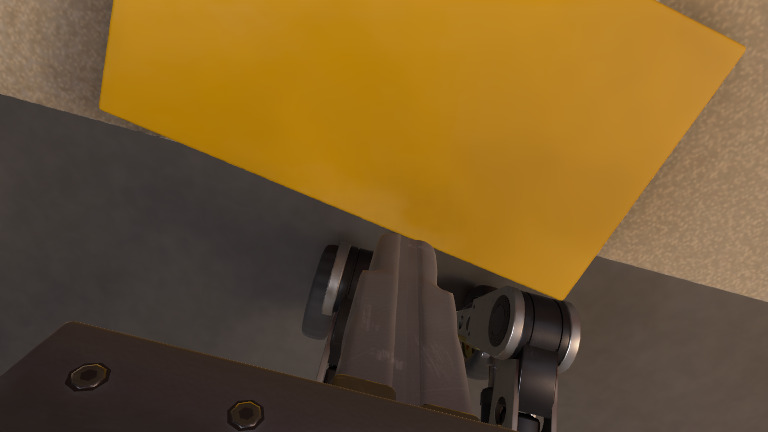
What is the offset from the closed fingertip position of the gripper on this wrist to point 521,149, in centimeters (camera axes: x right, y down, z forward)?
(4.9, -4.3, 1.5)

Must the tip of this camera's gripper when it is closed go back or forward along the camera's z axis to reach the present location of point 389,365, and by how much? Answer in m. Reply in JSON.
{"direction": "back", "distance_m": 0.065}

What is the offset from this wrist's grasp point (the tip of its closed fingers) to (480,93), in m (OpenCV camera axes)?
(0.031, -0.063, 0.008)

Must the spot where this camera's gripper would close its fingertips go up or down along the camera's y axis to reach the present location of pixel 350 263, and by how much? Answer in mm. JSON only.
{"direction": "down", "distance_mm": 44}

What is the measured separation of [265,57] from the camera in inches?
6.28

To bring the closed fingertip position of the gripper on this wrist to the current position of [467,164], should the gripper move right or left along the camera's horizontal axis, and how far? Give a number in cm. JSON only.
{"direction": "right", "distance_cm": 2.8}

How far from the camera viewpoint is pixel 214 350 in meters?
1.158

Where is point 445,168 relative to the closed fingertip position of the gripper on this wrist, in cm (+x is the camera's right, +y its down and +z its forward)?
(1.9, -3.6, 2.0)

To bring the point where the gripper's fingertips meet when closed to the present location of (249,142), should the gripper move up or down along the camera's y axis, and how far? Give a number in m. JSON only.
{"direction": "up", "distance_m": 0.047}

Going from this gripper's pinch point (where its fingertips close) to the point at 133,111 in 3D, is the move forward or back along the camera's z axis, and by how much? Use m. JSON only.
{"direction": "forward", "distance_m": 0.019}

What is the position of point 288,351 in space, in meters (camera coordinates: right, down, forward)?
(-0.262, 0.372, 1.143)

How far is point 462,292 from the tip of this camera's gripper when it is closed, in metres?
0.920

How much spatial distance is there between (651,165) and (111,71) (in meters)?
0.218

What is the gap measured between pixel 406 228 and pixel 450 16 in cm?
8.5

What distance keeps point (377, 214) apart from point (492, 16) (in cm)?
8.8

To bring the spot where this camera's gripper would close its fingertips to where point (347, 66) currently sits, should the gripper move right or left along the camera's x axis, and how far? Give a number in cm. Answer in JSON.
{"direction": "left", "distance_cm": 2.0}

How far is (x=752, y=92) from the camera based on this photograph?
17.4 centimetres

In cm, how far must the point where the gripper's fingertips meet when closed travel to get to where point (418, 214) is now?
3.5

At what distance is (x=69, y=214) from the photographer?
101.9cm

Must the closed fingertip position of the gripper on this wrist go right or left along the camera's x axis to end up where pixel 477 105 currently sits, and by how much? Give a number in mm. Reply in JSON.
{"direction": "right", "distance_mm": 30}
